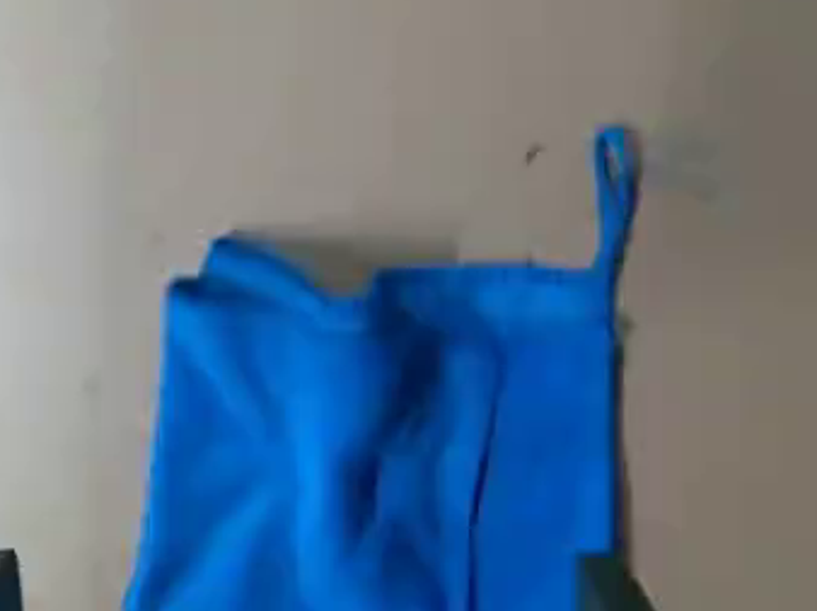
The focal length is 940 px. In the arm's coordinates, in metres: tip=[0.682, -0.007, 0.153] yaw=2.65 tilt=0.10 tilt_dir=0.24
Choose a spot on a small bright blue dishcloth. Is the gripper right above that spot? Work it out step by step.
Small bright blue dishcloth: pixel (383, 476)
Where the gripper would land: (360, 335)
Error right in the image ≈ 0.007 m
Error up in the image ≈ -0.046 m
Image right, in the arm's axes = (cos(yaw), sin(yaw)) = (cos(2.65), sin(2.65)) = (-0.882, 0.472)
Image up, in the arm's axes = (-sin(yaw), cos(yaw)) = (-0.472, -0.882)
Move = error right * image right + error up * image up = 0.007 * (-0.882, 0.472) + (-0.046) * (-0.472, -0.882) = (0.016, 0.044) m
New position = tip + move = (0.682, -0.007) + (0.016, 0.044) = (0.698, 0.037) m
Distance to move = sqrt(0.016^2 + 0.044^2) = 0.047 m
Lined up (within 0.02 m)? 0.047 >= 0.02, so no
